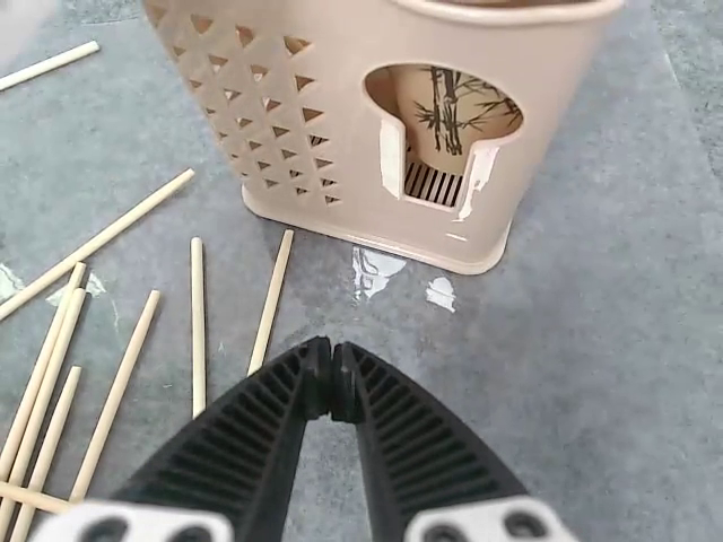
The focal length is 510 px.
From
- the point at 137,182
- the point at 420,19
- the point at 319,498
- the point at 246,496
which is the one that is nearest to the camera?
the point at 246,496

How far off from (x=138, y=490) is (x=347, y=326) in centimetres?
17.6

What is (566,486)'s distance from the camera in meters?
0.222

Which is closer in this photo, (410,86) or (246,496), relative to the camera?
(246,496)

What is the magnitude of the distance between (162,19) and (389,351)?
0.165 meters

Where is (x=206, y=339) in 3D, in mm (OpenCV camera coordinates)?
(-83, 34, 254)

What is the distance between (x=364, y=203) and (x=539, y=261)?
0.098 meters

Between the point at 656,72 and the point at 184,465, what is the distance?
13.13 inches

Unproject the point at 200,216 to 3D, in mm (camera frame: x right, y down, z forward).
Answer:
(-94, -30, 280)

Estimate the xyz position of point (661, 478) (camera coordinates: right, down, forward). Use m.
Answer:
(0.126, 0.090, 0.222)

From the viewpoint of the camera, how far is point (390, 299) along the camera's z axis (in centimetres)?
25.8

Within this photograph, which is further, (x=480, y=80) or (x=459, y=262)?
(x=459, y=262)

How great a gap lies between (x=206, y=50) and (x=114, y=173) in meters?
0.155

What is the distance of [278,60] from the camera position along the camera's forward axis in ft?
0.527

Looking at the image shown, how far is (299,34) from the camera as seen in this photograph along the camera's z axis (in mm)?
147

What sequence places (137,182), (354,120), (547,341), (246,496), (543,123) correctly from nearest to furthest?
(246,496)
(543,123)
(354,120)
(547,341)
(137,182)

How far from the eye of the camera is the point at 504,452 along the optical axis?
9.01 inches

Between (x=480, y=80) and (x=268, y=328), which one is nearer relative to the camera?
(x=480, y=80)

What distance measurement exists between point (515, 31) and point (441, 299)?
0.501 feet

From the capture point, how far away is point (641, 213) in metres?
0.270

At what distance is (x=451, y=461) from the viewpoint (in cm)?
8.9

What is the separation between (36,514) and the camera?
0.225 m

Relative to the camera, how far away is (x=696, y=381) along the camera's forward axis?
0.237 meters
